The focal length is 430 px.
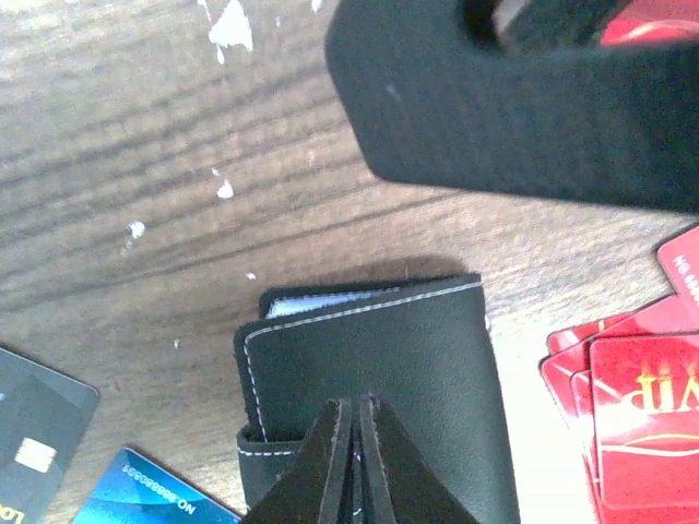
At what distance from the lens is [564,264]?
14.4 cm

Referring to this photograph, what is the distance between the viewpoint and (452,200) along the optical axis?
14.6 centimetres

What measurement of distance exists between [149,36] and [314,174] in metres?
0.077

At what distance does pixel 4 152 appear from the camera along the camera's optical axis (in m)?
0.147

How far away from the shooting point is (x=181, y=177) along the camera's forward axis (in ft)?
0.481

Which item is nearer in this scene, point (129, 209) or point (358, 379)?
point (358, 379)

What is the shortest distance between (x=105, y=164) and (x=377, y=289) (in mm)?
103

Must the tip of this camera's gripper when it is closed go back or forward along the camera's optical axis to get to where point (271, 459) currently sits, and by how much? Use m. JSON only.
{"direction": "forward", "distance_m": 0.020}

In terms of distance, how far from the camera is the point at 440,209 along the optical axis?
0.146 m

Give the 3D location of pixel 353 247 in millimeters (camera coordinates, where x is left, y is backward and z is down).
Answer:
(0, -145, -6)

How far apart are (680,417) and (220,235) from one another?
164 millimetres

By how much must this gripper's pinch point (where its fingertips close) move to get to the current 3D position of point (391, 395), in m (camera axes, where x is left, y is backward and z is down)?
(-0.010, -0.026, 0.002)

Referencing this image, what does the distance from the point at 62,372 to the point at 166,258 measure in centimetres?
5.2

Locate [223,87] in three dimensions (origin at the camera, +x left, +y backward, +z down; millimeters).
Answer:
(46, -148, -62)

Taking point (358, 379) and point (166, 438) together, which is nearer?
point (358, 379)

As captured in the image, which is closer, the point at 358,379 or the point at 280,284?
the point at 358,379

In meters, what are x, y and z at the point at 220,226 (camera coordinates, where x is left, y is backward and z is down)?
(0.046, -0.146, -0.013)

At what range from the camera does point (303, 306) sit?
0.139m

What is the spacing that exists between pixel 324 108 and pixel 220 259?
0.063 metres

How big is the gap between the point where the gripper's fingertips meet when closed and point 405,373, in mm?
31

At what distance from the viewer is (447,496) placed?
0.181 ft

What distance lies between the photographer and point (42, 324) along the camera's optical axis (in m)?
0.144

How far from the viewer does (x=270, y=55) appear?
149 mm

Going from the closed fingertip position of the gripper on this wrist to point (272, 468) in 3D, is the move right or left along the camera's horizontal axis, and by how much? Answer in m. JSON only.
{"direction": "left", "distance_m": 0.023}
